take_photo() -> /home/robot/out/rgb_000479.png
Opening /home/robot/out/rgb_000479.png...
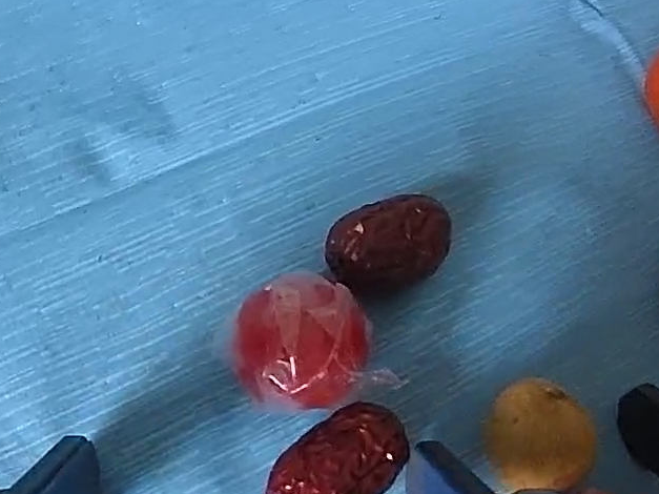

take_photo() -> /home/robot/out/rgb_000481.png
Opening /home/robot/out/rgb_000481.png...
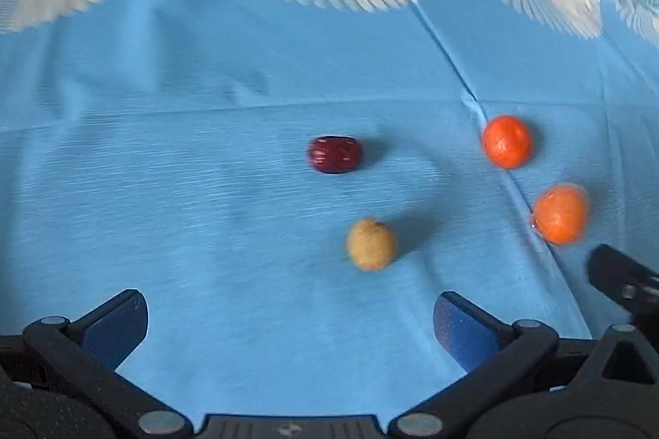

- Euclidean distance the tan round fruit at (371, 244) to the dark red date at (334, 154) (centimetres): 5.9
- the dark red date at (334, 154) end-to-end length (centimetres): 3.3
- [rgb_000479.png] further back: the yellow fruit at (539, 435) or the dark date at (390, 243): dark date
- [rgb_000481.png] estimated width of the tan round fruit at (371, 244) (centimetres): 2.7
